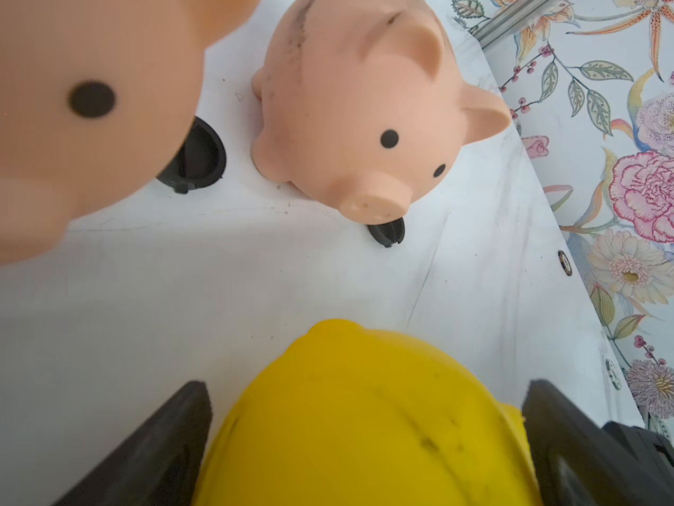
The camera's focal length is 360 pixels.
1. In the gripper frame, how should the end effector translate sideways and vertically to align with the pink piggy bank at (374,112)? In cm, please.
The gripper should go 0.2 centimetres right and 5.5 centimetres up.
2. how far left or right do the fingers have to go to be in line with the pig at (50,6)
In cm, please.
From here, 4.9 centimetres left.
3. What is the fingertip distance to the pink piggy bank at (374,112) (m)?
I estimate 0.094 metres.
